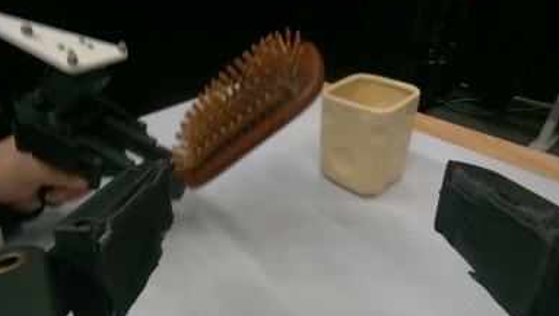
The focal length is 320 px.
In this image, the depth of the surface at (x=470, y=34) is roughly 170 centimetres.
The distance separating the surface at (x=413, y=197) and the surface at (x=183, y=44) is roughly 108 centimetres.
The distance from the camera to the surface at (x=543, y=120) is 169 centimetres.
